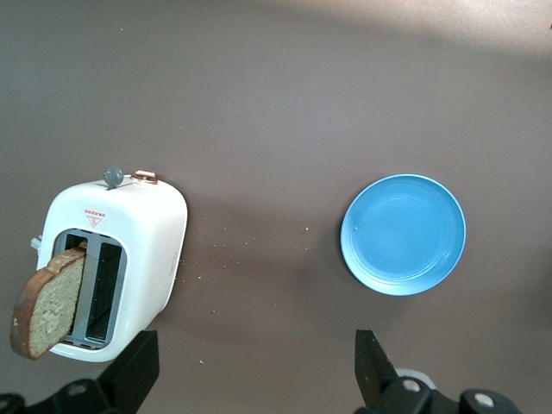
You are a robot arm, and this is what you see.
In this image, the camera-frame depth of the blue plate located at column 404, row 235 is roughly 21.6 inches.
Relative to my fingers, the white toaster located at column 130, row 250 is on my left.
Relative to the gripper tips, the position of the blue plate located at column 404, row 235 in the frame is higher.
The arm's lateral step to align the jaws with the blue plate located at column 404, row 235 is 8.6 inches right.
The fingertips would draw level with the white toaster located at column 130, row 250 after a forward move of 8.8 inches.
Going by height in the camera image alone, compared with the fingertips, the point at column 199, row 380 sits lower.
